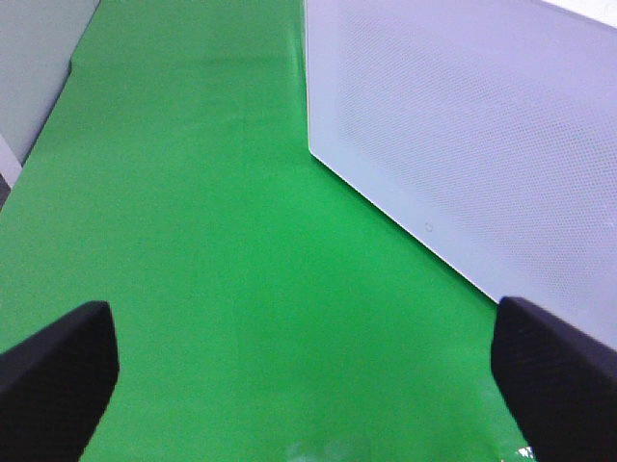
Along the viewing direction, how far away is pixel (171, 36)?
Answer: It's about 74.0 centimetres away.
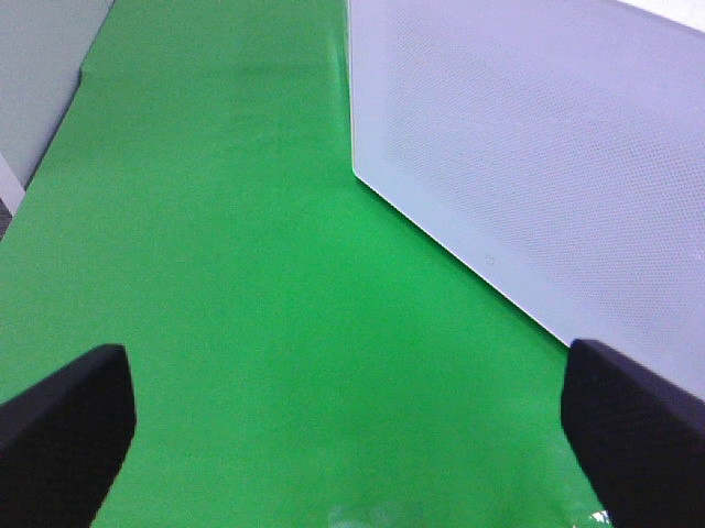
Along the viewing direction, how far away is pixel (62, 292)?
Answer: It's about 46.7 centimetres away.
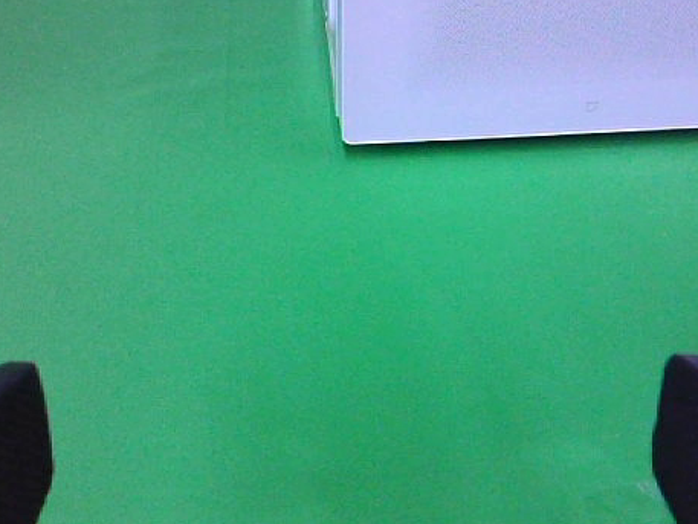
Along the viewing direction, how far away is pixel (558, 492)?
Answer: It's about 39.1 centimetres away.
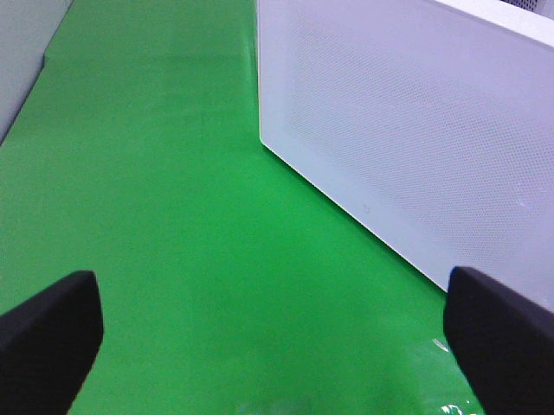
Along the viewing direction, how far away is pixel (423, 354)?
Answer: It's about 37.8 centimetres away.
